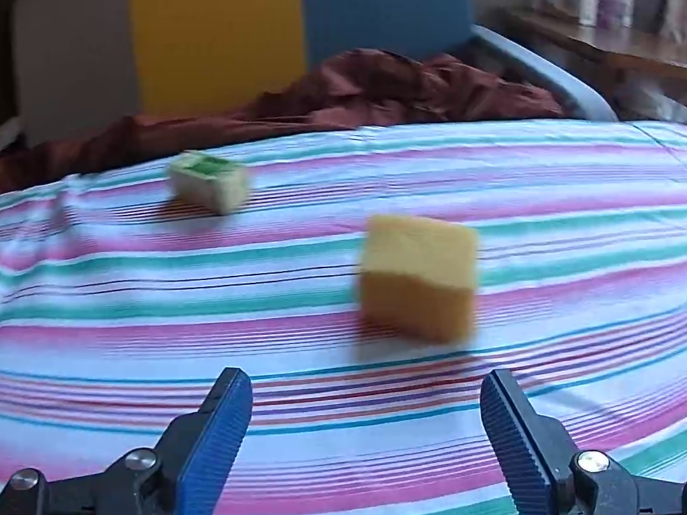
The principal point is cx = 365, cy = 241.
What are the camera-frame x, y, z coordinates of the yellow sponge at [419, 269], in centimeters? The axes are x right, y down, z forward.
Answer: (2.6, 0.4, 20.2)
